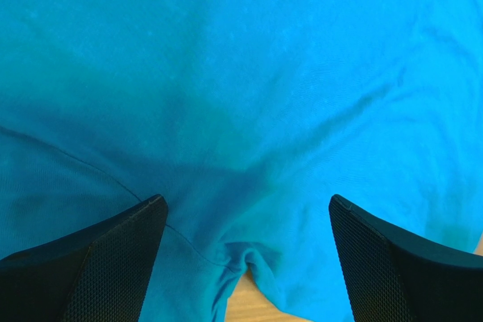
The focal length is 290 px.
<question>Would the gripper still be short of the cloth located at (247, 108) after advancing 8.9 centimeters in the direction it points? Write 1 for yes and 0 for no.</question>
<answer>0</answer>
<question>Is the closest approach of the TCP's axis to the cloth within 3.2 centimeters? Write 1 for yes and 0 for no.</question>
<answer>1</answer>
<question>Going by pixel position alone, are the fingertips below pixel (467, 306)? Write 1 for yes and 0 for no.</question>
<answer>0</answer>
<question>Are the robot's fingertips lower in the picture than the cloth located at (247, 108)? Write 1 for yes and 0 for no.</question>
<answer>1</answer>
